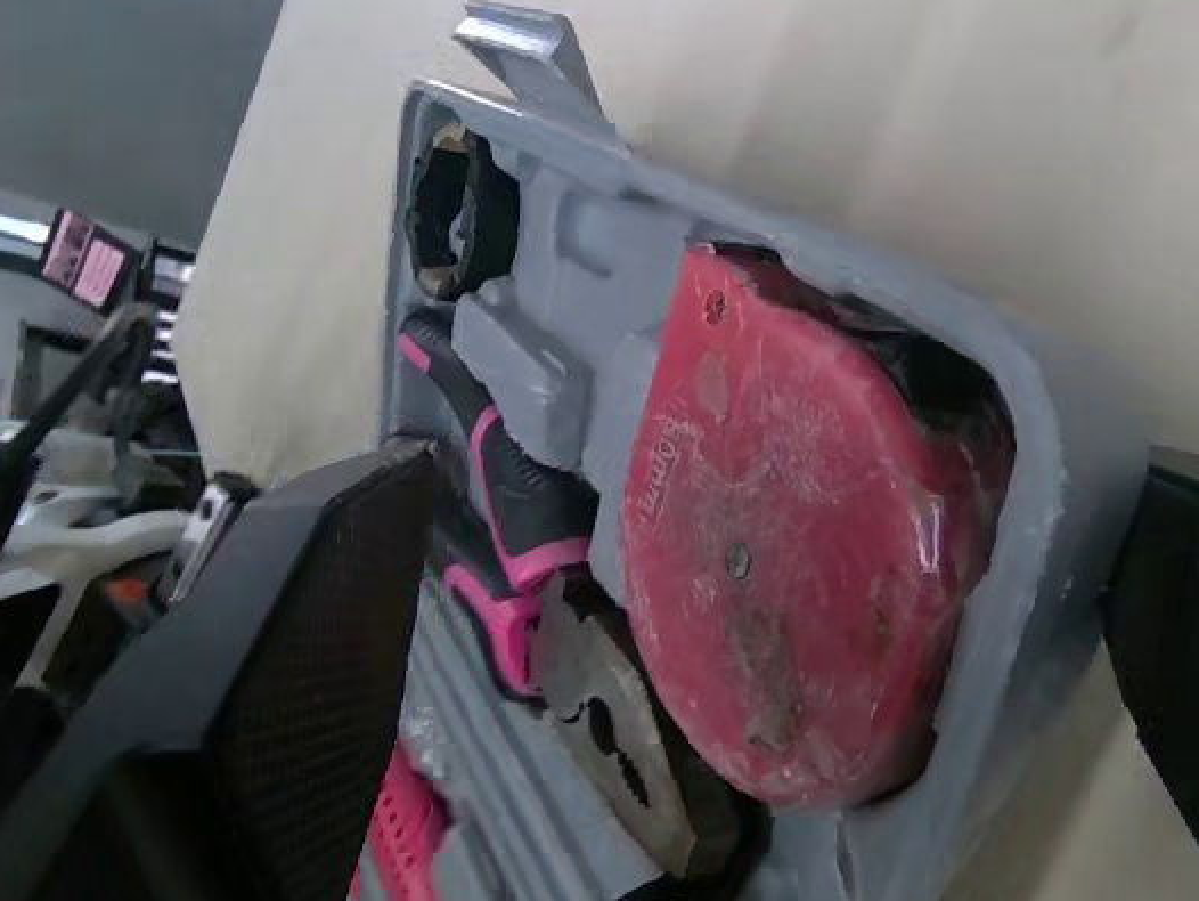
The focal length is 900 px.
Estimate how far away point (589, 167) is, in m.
0.145
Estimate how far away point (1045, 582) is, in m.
0.076
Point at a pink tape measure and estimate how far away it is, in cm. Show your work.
Location: (792, 518)
Opposite edges: (738, 787), (851, 336)
Size in the image = sqrt((851 - 738)**2 + (787 - 336)**2) = 465 px
True size ~ 5.4 cm
Depth = focal length * true size / size in the image = 900 * 5.4 / 465 = 10.5 cm
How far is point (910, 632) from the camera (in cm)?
8.1
